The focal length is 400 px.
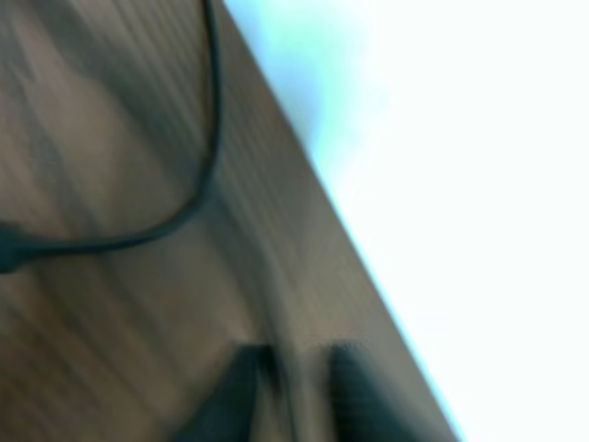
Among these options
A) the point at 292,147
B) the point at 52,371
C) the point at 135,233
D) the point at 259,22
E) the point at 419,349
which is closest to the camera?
the point at 52,371

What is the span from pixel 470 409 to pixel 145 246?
27.7cm

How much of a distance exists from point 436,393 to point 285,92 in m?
0.260

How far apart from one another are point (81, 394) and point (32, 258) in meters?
0.054

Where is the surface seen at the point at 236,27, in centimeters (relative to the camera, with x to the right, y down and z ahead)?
(-3.1, -10.3, 21.2)

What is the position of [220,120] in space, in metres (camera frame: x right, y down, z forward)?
(-0.037, -0.050, 0.200)

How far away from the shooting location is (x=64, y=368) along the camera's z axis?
145mm

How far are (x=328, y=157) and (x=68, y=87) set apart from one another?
13.9cm

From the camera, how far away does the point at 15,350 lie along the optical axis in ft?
0.443

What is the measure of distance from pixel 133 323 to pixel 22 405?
4.4 centimetres

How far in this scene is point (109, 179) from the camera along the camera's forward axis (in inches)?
6.34

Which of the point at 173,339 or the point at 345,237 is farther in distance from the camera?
the point at 345,237

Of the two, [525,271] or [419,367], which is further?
[419,367]

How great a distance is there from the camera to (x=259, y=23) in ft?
0.694

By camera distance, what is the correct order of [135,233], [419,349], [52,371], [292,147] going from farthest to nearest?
[419,349] → [292,147] → [135,233] → [52,371]

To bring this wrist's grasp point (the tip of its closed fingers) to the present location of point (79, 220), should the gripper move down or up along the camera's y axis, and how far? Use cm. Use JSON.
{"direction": "up", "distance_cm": 3.4}

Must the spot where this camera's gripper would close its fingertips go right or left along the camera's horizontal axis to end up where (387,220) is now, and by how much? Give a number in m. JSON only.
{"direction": "right", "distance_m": 0.058}

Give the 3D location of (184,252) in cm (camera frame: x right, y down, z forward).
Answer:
(-5.0, 1.4, 18.1)

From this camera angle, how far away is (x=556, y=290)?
207mm

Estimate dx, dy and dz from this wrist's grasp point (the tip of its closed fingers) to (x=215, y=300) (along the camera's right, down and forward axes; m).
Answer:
(-0.037, 0.004, 0.095)

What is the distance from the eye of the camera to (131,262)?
0.165 metres

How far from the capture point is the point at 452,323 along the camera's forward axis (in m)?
0.266

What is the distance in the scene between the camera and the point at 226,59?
0.676ft

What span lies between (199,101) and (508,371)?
25.3 centimetres

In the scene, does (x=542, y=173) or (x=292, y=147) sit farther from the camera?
(x=292, y=147)

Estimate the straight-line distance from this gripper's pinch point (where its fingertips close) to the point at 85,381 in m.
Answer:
0.098

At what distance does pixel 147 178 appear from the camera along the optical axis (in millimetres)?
172
